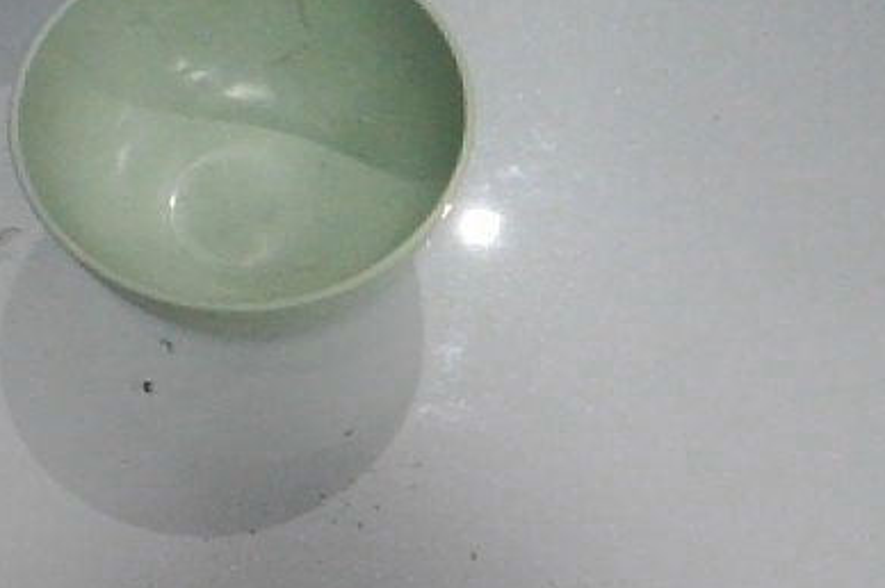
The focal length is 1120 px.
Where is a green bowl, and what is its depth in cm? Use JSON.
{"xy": [242, 108], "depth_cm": 39.1}
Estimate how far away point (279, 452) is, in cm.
34.6
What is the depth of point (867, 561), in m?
0.33
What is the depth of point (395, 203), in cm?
35.5
